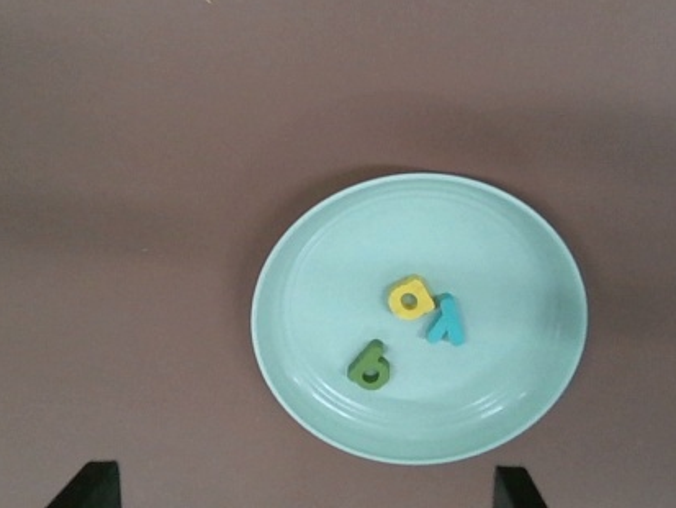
Give me the depth of pixel (421, 226). Report lengths in cm. No need to be exact. Tell me briefly.

I'd say 37 cm.

Looking at this photo, what's the depth of the glossy round green plate near (319, 394)? Report lengths in cm. No need to be exact. Tell me briefly.

41 cm or so.

How far away does pixel (259, 174) sit from the point where this was shot? Report lengths in cm. No need to be exact. Tell me briefly.

Pixel (259, 174) sits about 37 cm away.

is pixel (650, 426) behind pixel (591, 127) depth-wise

yes

Length of the straight line joining pixel (324, 192) and the glossy round green plate near (319, 394)? Report lengths in cm. No need to be exact. Tell me briefly.

approx 13 cm

Say how far pixel (259, 174) is from pixel (570, 423). Report lengths in cm. No need to be exact. Tell me briefly.

Straight line: 26 cm.

distance from camera to pixel (405, 149)? Report lengths in cm. No need to be exact. Tell me briefly.

Maybe 36 cm.

